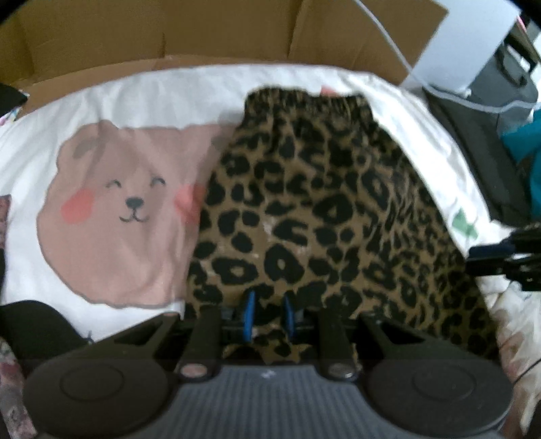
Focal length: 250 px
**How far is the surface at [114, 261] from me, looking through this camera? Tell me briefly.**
Along the camera's viewing axis, the surface at [114, 261] is 160 millimetres out.

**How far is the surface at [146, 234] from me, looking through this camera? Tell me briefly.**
Along the camera's viewing axis, the surface at [146, 234] is 173 millimetres out.

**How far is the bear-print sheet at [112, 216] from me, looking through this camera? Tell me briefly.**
Along the camera's viewing axis, the bear-print sheet at [112, 216] is 171 millimetres out.

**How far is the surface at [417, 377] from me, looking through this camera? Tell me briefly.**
Along the camera's viewing axis, the surface at [417, 377] is 49 millimetres out.

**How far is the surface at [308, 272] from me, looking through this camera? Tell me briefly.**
Along the camera's viewing axis, the surface at [308, 272] is 169 millimetres out.

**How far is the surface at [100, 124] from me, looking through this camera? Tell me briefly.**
Along the camera's viewing axis, the surface at [100, 124] is 206 millimetres out.

